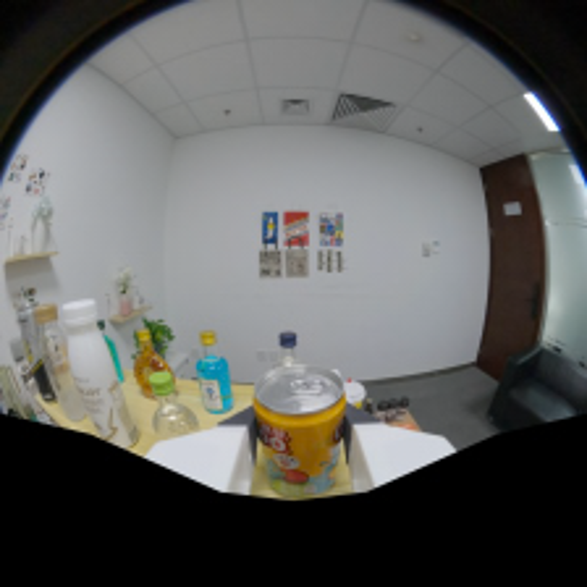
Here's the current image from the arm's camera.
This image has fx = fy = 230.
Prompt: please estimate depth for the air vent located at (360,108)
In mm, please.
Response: The camera is 1364 millimetres from the air vent located at (360,108).

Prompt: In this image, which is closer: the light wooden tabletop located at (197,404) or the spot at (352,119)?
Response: The light wooden tabletop located at (197,404) is closest.

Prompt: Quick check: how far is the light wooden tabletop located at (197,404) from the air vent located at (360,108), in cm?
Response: Somewhere around 214.9 centimetres.

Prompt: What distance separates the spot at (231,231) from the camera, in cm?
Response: About 186.8 centimetres from the camera.

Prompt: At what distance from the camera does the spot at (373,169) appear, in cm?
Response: Maybe 181.2 centimetres.

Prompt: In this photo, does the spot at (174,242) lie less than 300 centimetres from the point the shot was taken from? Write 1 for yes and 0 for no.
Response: 1

